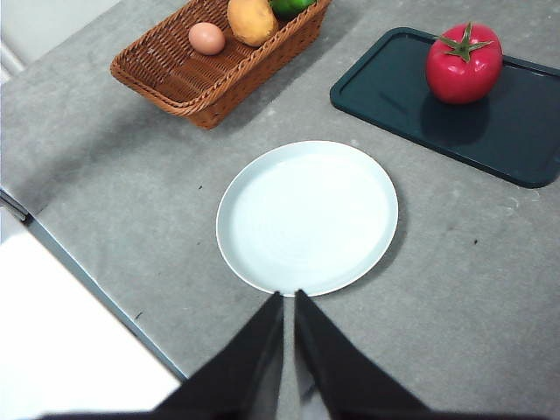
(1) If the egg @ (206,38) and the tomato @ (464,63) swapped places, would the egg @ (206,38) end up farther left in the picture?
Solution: no
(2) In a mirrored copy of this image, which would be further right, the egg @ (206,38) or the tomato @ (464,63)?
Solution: the egg
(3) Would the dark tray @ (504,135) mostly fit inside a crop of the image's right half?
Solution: yes
